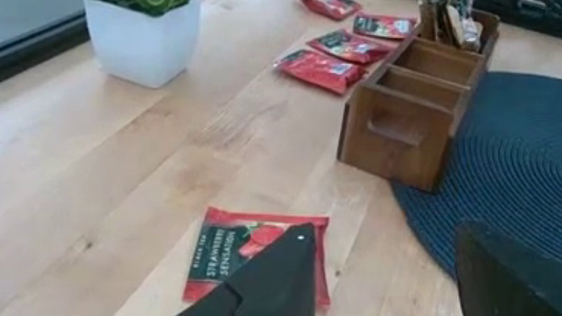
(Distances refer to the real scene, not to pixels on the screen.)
Compute the norm of the vector from pixel (32, 239) to pixel (500, 243). No need to be exact. Tell me briefly. Straight line: 27 cm.
Estimate the distance between the camera and pixel (293, 221). No need to be exact. Answer in a sentence. It's roughly 31 cm from the lens.
Say the depth of pixel (72, 37). No need to be exact. Answer in a sentence. Pixel (72, 37) sits about 47 cm away.
How much distance separates the camera from the red sachet @ (221, 249)? No need to be exact. Answer in a sentence. It's 29 cm away.
How distant is pixel (163, 20) from the red sachet @ (221, 249)? No need to be exact. Tell me briefly. roughly 19 cm
Is the gap between the camera and pixel (163, 20) smaller than 80 cm? Reply YES or NO. YES
What's the z-distance of pixel (41, 5) from the camera? No need to be exact. Tell me briefly. 241 cm from the camera.
Distance of pixel (500, 243) from the lens? No need to be exact. Tell me briefly. Roughly 9 cm.
